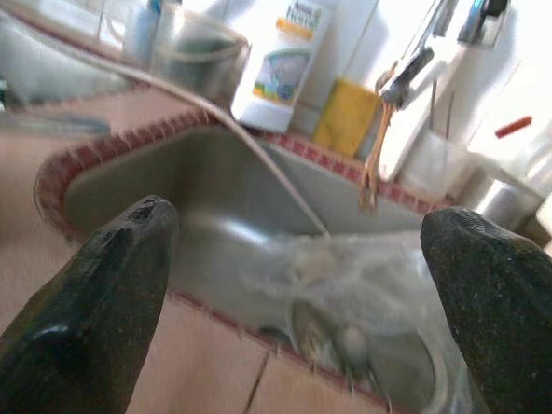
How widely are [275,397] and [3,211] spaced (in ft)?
0.53

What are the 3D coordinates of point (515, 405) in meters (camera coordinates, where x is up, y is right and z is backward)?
(-0.036, 0.043, -0.069)

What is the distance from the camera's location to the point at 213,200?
509 millimetres

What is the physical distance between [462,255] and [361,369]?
0.34 metres

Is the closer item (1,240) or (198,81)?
(1,240)

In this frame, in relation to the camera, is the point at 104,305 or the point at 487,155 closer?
the point at 104,305

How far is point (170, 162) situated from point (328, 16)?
24.2cm

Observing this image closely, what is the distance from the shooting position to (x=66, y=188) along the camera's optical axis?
242 mm

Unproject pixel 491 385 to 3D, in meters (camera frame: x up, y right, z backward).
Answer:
(-0.035, 0.042, -0.075)

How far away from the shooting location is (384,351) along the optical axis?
39.4cm

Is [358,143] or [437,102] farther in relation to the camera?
[358,143]

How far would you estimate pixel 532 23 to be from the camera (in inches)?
17.34

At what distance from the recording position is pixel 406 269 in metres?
0.42

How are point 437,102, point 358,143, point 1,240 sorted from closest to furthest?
point 1,240
point 437,102
point 358,143

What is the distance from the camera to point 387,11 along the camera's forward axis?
470 mm

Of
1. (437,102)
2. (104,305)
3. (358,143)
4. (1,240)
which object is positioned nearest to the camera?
(104,305)

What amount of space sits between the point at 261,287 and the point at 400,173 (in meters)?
0.23

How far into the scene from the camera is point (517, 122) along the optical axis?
43.2 cm

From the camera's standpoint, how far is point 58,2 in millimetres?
570

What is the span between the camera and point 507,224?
0.45 m

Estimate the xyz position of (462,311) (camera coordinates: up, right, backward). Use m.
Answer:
(-0.023, 0.041, -0.084)

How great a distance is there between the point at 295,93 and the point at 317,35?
0.231 ft

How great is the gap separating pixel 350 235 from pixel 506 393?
0.43 metres
